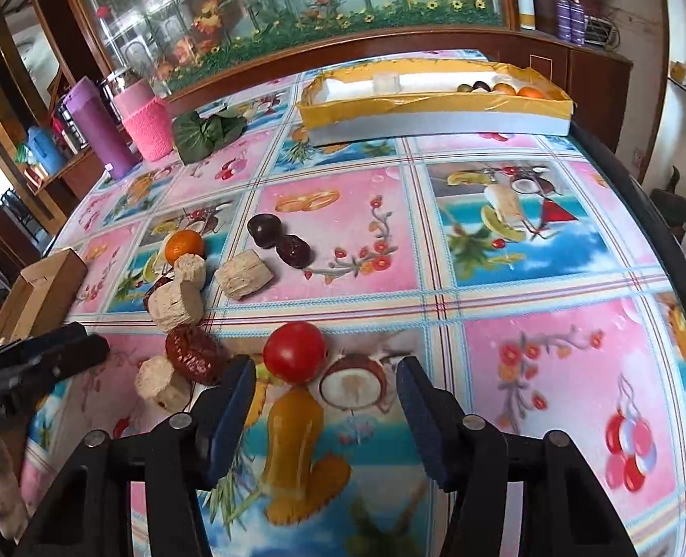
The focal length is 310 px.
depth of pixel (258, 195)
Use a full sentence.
In this image, the depth of pixel (258, 195) is roughly 270 millimetres.
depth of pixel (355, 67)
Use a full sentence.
In this image, the depth of pixel (355, 67) is roughly 377 millimetres.
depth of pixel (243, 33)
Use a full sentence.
In this image, the depth of pixel (243, 33) is roughly 969 millimetres.
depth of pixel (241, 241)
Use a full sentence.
In this image, the depth of pixel (241, 241) is roughly 235 millimetres.
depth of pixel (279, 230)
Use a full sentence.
In this image, the depth of pixel (279, 230) is roughly 217 millimetres.
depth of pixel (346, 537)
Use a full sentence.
In this image, the depth of pixel (346, 537) is roughly 99 millimetres.
